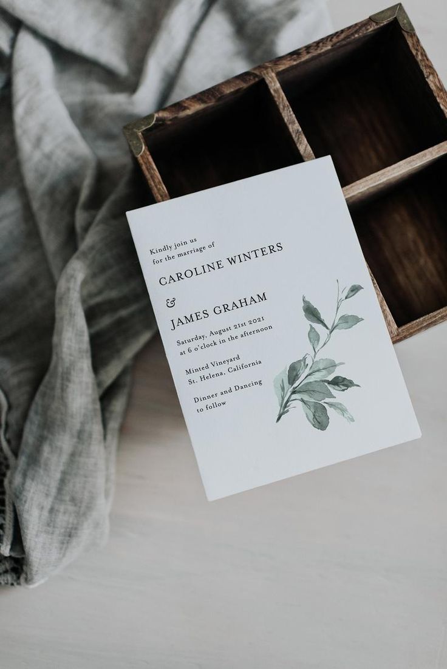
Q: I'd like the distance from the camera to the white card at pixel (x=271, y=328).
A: I'd estimate 21.0 inches.
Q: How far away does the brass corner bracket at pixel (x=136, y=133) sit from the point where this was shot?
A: 21.6 inches or so.
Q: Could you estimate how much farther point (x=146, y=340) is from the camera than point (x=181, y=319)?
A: 5.6 inches behind.
